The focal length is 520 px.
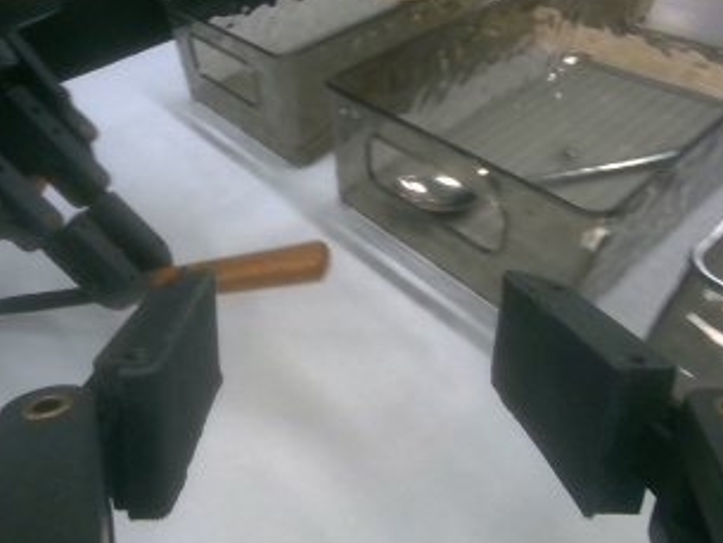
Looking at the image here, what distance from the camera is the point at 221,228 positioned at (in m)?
0.30

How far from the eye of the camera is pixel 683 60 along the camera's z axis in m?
0.38

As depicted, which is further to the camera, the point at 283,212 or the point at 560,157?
the point at 560,157

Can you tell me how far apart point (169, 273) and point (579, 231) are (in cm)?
16.1

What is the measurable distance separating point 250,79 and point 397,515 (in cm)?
26.1

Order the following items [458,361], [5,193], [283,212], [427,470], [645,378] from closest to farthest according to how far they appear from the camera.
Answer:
[645,378], [5,193], [427,470], [458,361], [283,212]

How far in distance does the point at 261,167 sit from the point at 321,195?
0.05 meters

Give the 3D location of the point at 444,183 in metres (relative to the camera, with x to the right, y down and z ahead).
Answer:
(0.038, -0.041, 0.246)

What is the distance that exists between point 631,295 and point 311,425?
16.6cm

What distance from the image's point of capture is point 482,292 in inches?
10.12

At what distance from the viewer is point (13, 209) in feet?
0.54

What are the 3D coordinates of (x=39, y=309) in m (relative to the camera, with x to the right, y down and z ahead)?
(-0.159, 0.019, 0.239)

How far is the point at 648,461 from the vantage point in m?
0.07

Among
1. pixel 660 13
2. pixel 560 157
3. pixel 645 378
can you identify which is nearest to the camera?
pixel 645 378

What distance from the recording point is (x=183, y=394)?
75mm

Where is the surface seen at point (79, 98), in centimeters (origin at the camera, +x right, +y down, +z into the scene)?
(-23.9, -14.7, 41.3)

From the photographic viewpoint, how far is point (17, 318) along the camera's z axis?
254mm

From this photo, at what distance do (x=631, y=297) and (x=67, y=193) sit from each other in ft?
0.86

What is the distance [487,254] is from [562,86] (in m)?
0.22

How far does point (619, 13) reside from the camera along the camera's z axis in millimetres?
392

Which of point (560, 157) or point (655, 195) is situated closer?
point (655, 195)

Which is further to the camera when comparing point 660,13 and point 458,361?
point 660,13

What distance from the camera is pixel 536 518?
0.628 feet
